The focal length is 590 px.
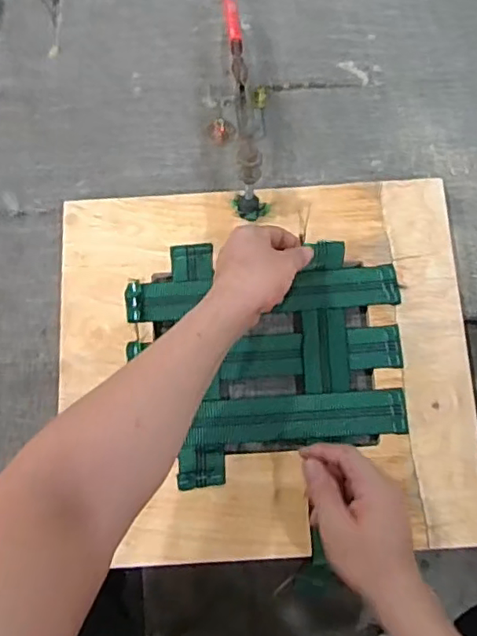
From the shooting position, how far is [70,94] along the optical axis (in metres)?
0.770

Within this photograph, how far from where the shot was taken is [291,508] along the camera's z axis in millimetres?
564

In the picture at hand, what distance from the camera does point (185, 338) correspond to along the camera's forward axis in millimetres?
487

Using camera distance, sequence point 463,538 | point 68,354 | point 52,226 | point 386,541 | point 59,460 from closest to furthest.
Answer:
point 59,460 → point 386,541 → point 463,538 → point 68,354 → point 52,226

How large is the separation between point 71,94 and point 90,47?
0.080 meters

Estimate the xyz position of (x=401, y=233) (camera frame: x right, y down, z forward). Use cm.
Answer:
(18.3, -9.5, 66.0)

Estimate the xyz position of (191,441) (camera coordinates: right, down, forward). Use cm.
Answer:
(-4.7, 12.4, 58.7)

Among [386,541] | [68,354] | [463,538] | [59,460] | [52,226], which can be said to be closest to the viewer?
[59,460]

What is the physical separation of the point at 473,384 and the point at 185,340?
31.6 cm

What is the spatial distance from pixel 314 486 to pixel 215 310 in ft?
0.581

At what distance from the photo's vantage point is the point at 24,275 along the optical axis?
0.683 m

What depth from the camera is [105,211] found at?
0.693m

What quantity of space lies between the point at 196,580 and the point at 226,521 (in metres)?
0.545

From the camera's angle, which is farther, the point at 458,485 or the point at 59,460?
the point at 458,485

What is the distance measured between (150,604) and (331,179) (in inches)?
30.32

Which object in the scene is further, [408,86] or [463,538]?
[408,86]

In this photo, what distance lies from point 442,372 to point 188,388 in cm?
28.1

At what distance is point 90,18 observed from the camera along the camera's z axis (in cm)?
81.8

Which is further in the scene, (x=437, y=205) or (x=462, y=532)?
(x=437, y=205)

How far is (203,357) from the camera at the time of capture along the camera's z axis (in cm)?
49.2

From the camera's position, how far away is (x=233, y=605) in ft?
3.356

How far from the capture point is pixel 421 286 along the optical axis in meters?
0.636

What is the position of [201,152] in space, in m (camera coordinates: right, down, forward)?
(-0.045, -0.203, 0.730)
